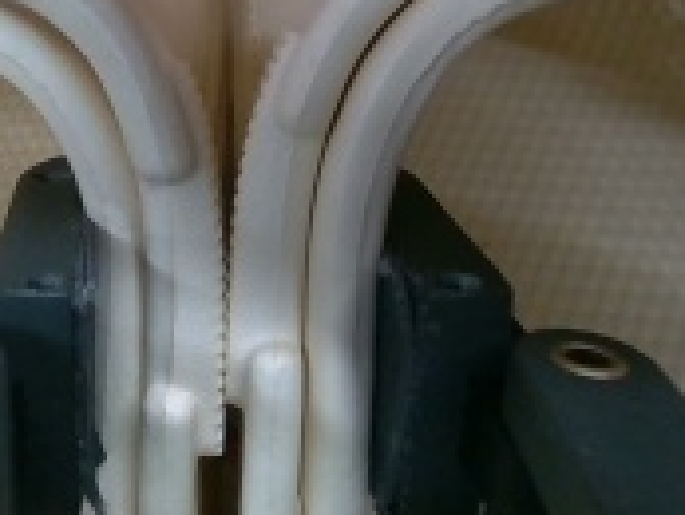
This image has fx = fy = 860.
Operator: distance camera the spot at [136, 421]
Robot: 3.3 inches
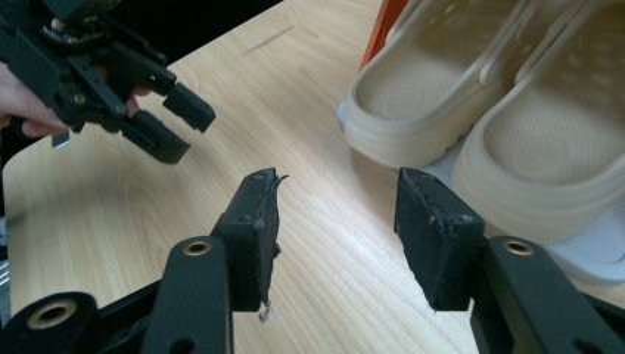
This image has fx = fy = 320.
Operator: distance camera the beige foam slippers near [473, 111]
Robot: 9.2 inches
